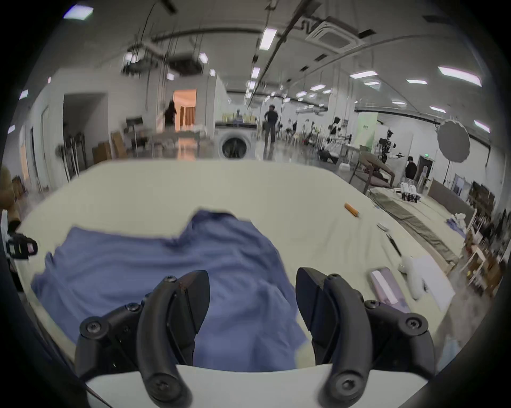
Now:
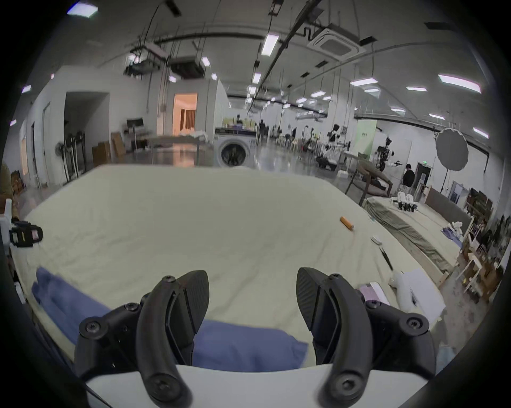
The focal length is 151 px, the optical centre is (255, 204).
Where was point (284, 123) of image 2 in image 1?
[284, 117]
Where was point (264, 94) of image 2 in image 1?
[263, 89]
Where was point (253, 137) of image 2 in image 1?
[253, 130]
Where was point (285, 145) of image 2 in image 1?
[286, 139]
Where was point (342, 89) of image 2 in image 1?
[342, 82]
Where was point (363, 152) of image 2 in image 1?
[365, 144]
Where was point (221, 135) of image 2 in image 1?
[221, 129]
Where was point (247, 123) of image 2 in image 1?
[247, 117]
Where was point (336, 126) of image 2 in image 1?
[337, 119]
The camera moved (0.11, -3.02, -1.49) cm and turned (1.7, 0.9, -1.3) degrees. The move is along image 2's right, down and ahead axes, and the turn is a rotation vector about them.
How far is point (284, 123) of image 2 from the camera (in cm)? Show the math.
In image 1: (284, 117)
Lens distortion: too large to triangulate
Depth ≈ 717.7 cm
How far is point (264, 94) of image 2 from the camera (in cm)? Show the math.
In image 1: (263, 89)
Lens distortion: too large to triangulate
Depth ≈ 682.2 cm
